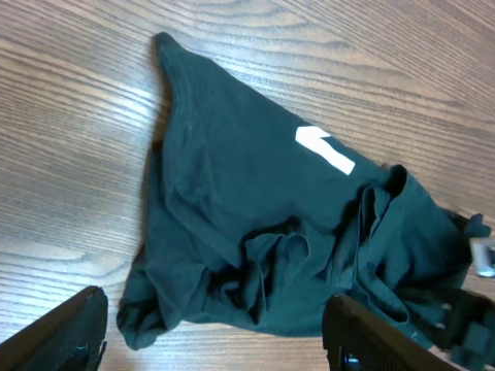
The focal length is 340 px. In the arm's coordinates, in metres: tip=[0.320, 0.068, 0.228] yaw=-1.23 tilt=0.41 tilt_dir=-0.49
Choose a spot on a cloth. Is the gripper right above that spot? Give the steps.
Cloth: at (289, 225)
Going straight down, the gripper lands at: (141, 177)
Offset right in the picture ≈ 0.156 m
Offset up in the picture ≈ -0.057 m
Picture right, in the arm's axes = (cos(yaw), sin(yaw)) = (cos(-1.23), sin(-1.23)) = (0.334, -0.942)
Picture up, in the arm's axes = (-sin(yaw), cos(yaw)) = (0.942, 0.334)
Move = offset right · picture right + offset up · picture up = 0.156 · (0.334, -0.942) + (-0.057) · (0.942, 0.334) = (-0.002, -0.166) m
Target = tip + move = (0.320, 0.068) + (-0.002, -0.166) = (0.318, -0.098) m
Distance to move = √((-0.002)² + (-0.166)²) = 0.166 m
Lined up (within 0.02 m)? 0.166 ≥ 0.02, so no
